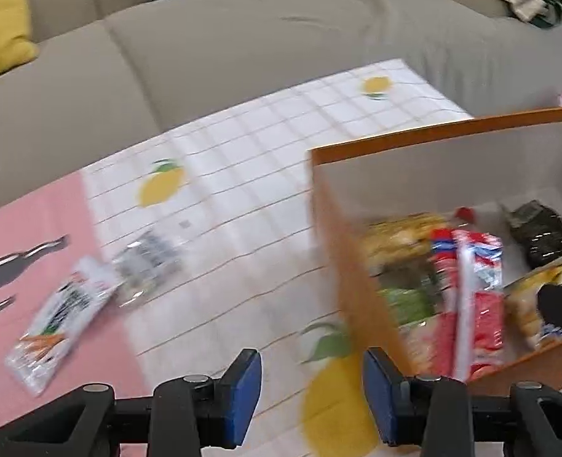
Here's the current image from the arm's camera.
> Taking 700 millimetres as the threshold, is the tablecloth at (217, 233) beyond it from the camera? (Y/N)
N
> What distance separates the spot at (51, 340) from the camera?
approx. 374 millimetres
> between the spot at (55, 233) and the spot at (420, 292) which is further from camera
the spot at (55, 233)
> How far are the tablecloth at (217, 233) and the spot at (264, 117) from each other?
approx. 208 millimetres
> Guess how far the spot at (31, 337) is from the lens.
approx. 381 millimetres
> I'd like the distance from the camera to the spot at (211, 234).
approx. 458 millimetres
